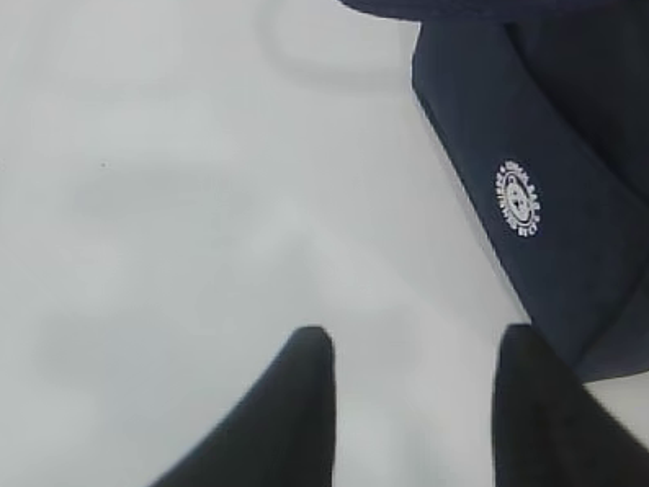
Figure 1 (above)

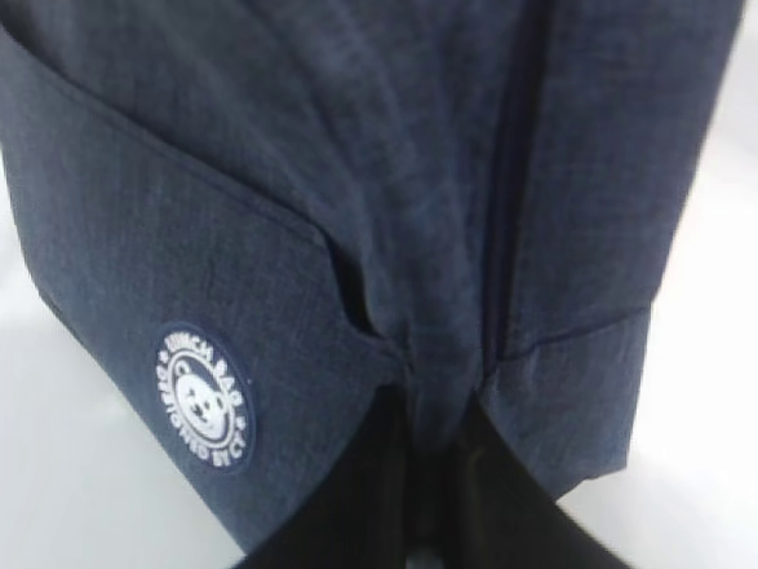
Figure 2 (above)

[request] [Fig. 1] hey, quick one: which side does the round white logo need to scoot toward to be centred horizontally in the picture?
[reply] Left.
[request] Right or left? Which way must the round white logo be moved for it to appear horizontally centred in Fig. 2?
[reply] Right.
